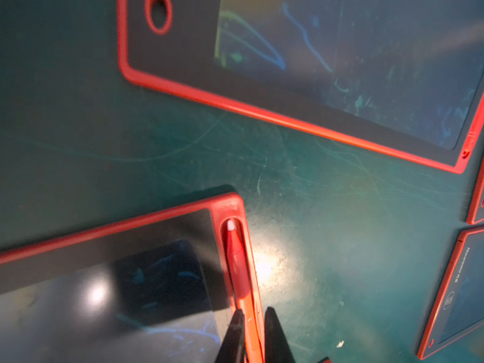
### What distance along the pointing axis separates the jaws from the slotted stylus at pixel (x=236, y=261)? A rough figure will do.
10 mm

### Tell me whether the hand should shift up or down, as the wrist camera sees it, to point at the slotted stylus at pixel (x=236, y=261).
A) up
B) down
A

